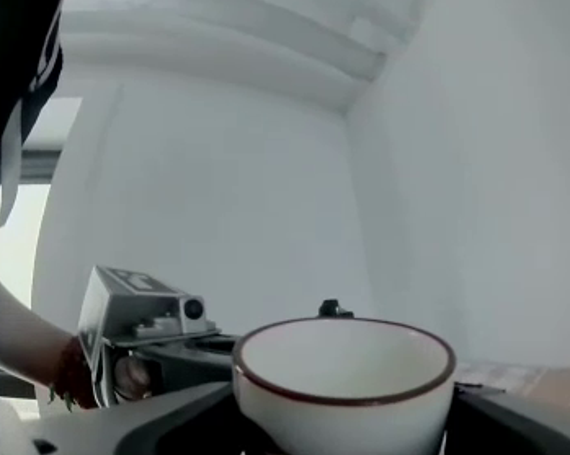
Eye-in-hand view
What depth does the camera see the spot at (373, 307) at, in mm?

roughly 823 mm

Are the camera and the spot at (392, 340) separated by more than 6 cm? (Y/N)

Y

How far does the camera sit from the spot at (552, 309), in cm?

roughly 28.0 cm

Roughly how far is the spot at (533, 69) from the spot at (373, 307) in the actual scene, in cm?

roughly 86.5 cm

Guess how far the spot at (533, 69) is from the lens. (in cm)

roughly 33.3 cm

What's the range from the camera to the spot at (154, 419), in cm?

roughly 5.4 cm

